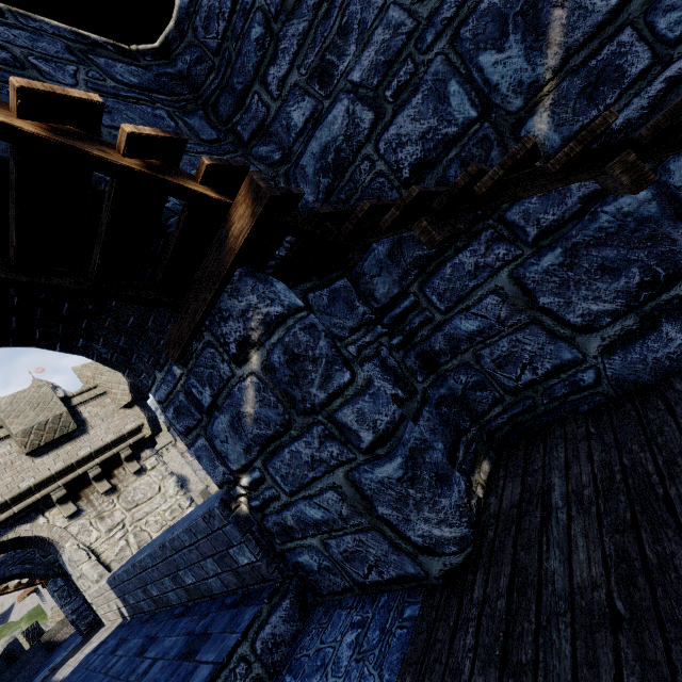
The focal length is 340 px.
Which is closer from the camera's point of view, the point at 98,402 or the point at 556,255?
the point at 556,255

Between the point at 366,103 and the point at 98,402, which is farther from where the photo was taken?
the point at 98,402

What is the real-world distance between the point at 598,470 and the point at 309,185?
3616 mm

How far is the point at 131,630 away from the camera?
6582 millimetres

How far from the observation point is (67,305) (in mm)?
3082

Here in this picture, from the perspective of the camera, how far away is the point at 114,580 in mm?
7152

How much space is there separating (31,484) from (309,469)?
1140 centimetres

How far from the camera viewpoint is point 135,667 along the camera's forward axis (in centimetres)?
447

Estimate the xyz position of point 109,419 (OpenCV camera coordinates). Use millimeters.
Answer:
(-8045, 2719, 11836)

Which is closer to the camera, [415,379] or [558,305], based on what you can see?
[558,305]

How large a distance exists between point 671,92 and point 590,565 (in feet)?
9.71

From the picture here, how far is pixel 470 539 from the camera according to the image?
2.38 metres

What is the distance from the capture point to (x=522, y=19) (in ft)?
7.97

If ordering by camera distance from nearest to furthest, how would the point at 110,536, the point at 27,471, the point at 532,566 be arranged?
the point at 532,566
the point at 27,471
the point at 110,536

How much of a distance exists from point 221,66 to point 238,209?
2883 mm

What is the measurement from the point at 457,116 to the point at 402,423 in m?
2.55

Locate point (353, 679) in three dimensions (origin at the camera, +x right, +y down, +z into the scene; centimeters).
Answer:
(9, 239, 240)

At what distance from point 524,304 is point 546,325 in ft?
0.86

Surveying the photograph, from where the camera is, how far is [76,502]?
10500mm

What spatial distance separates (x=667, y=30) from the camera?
83.5 inches

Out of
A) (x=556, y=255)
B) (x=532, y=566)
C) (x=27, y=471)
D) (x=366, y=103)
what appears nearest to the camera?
(x=532, y=566)

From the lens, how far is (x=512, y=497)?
2.82 metres

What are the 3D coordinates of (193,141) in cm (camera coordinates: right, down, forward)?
(-152, -205, 350)
